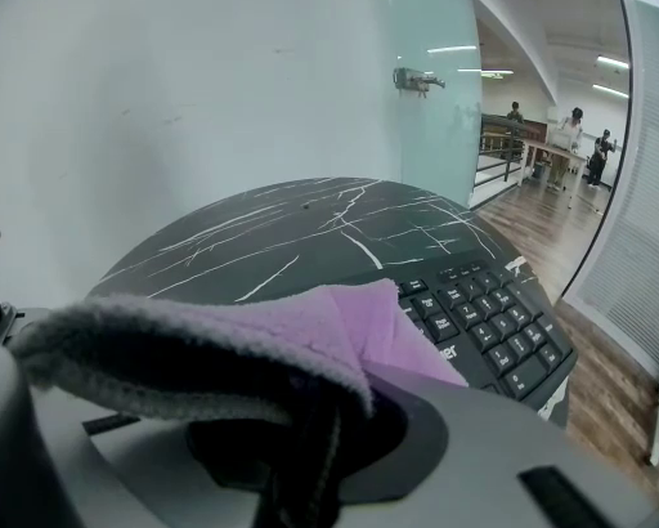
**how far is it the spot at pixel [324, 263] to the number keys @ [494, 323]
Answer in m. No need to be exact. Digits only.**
0.18

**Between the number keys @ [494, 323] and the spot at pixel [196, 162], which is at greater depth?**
spot at pixel [196, 162]

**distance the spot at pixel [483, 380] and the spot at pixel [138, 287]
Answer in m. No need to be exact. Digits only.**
0.44

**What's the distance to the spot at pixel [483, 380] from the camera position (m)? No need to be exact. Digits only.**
0.09

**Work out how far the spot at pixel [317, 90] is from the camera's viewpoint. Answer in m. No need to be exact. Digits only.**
0.53

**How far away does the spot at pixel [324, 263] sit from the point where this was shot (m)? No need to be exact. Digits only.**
0.23

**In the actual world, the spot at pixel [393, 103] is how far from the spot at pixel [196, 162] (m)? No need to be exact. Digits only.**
0.81

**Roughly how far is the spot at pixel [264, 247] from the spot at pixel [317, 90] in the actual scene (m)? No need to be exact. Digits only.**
0.62

